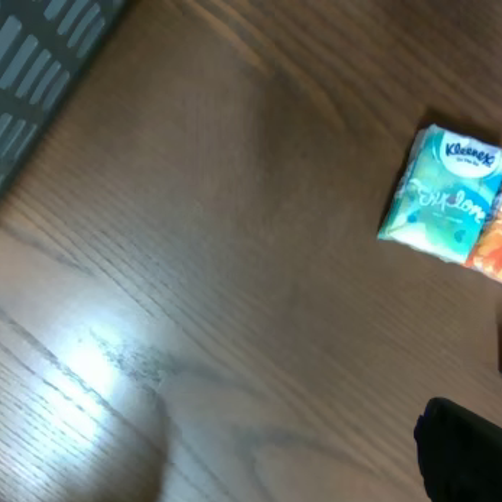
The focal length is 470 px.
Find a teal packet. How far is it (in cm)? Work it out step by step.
Pixel: (457, 167)
Edge pixels: (424, 251), (466, 136)
Apparent size = √((466 - 424)² + (251 - 136)²) = 122 px
Physical size ≈ 7.3 cm
Distance from the camera = focal length × physical size / apparent size = 470 × 7.3 / 122 = 28.1 cm
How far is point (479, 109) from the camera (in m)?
0.305
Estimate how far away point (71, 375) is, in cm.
33.8
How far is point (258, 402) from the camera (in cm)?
33.6
